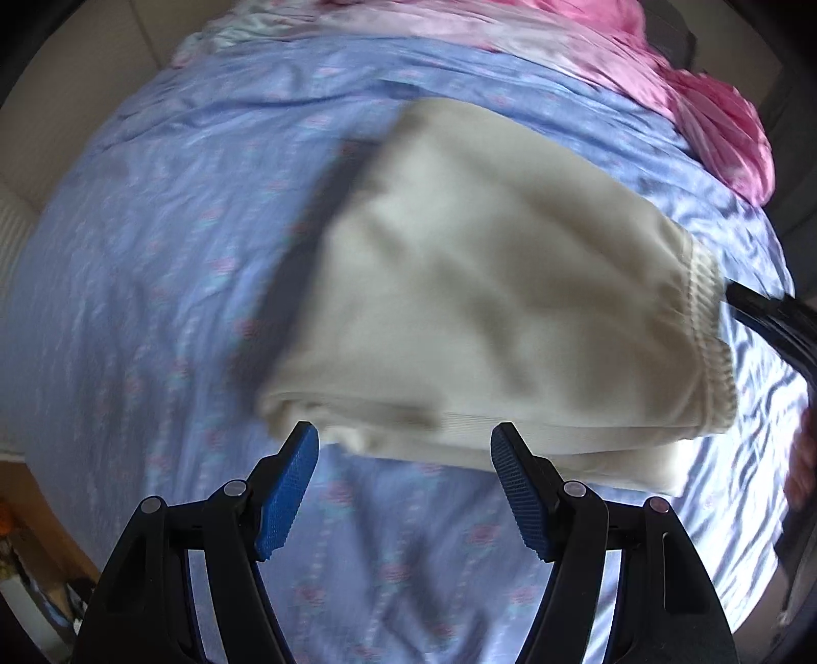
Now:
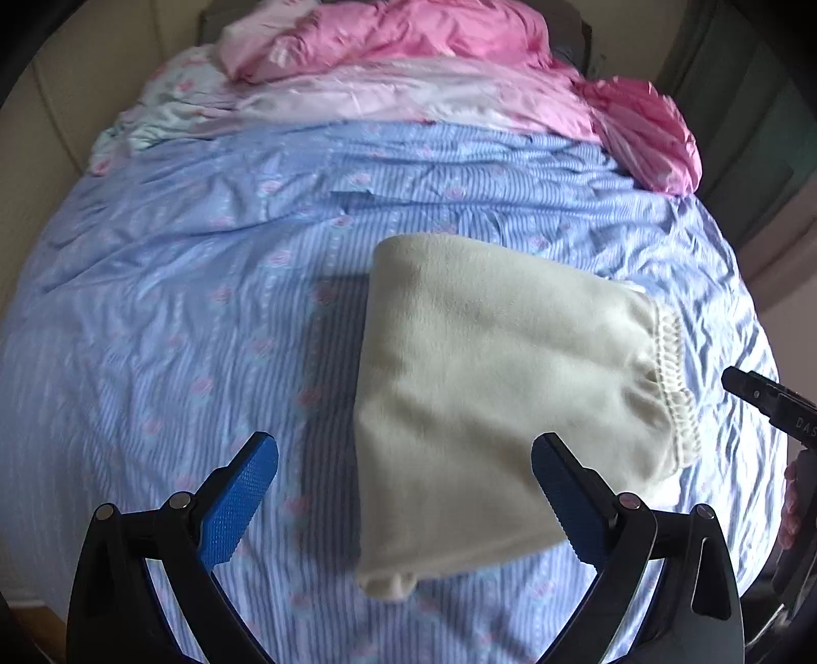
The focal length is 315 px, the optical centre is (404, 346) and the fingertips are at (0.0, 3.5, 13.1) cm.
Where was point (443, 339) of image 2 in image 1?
[436, 176]
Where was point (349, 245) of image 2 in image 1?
[382, 120]
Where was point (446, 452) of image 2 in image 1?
[408, 283]
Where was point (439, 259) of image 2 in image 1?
[453, 115]
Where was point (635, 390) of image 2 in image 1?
[657, 312]
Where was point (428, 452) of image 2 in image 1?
[387, 277]
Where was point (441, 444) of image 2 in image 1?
[405, 274]
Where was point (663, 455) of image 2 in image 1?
[683, 398]
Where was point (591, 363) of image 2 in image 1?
[606, 261]
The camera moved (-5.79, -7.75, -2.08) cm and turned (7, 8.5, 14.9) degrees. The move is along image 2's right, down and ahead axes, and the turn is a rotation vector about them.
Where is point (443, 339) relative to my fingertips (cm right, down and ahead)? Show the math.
In image 1: (436, 176)
Lens distortion: too large to triangulate
Estimated depth ≈ 21.0 cm
Right of the camera = (x - centre x) × depth / focal length = (443 - 404) × 21.0 / 315 = 2.6 cm
Down from the camera = (y - centre y) × depth / focal length = (339 - 346) × 21.0 / 315 = -0.5 cm
Offset = (right, down, depth) - fingertips = (2.6, -0.5, 21.0) - (0.0, 3.5, 13.1) = (2.6, -4.0, 7.9) cm
Between the fingers? no
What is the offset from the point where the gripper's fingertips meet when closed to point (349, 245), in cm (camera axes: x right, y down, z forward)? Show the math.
In image 1: (382, 120)
Lens distortion: too large to triangulate
Estimated depth ≈ 28.6 cm
Right of the camera ≈ -5.3 cm
Down from the camera ≈ -9.7 cm
Offset = (right, down, depth) - fingertips = (-5.3, -9.7, 28.6) - (0.0, 3.5, 13.1) = (-5.3, -13.2, 15.5) cm
Between the fingers? no
